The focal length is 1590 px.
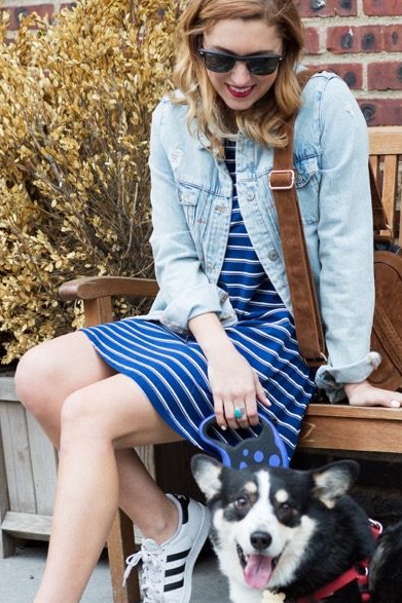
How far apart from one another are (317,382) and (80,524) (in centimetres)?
74

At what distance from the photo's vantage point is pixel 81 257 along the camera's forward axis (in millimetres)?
4755

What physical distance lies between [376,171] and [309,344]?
101 centimetres

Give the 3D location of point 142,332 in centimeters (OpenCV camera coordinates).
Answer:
(-15, 8, 409)

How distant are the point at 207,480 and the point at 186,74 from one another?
3.52 ft

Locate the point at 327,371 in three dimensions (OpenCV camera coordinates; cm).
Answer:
(32, 18, 402)

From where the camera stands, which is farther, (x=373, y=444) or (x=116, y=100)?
(x=116, y=100)

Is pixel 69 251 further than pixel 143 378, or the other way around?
pixel 69 251

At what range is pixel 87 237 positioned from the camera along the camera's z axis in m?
4.74

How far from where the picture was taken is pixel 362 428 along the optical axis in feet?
13.0

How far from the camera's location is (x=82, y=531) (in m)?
3.72

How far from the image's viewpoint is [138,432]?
12.8 ft

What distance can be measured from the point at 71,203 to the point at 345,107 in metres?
1.05

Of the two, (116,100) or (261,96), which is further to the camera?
(116,100)

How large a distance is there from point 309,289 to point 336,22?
1.49m

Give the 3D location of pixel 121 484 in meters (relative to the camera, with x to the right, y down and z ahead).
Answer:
(-0.21, 0.47, 4.14)

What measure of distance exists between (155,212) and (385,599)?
1.26m

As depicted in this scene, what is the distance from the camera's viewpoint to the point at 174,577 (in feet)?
13.5

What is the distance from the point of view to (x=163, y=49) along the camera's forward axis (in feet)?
15.7

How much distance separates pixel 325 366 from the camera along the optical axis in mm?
4025

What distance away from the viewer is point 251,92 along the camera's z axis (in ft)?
12.8
